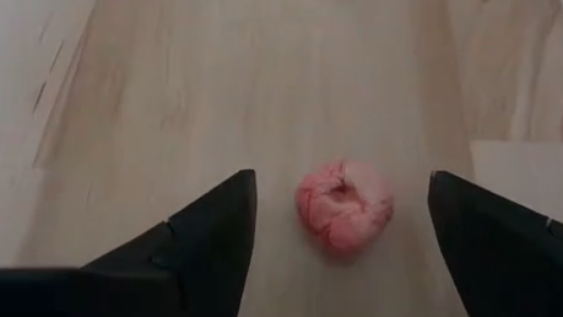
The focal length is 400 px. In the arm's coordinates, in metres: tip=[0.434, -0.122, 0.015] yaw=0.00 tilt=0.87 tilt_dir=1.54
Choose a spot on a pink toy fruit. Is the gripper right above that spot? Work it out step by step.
Pink toy fruit: pixel (344, 204)
Where the gripper would land: (343, 192)
Error right in the image ≈ -0.001 m
Error up in the image ≈ -0.004 m
Image right, in the arm's axes = (cos(yaw), sin(yaw)) = (cos(0.00), sin(0.00)) = (1.000, 0.000)
Image up, in the arm's axes = (-sin(yaw), cos(yaw)) = (0.000, 1.000)
Move = error right × image right + error up × image up = -0.001 × (1.000, 0.000) + (-0.004) × (0.000, 1.000) = (-0.001, -0.004) m
Goal = tip + move = (0.434, -0.122) + (-0.001, -0.004) = (0.433, -0.126) m
Distance to move = √((-0.001)² + (-0.004)²) = 0.004 m
Lined up (within 0.02 m)? 0.004 < 0.02, so yes
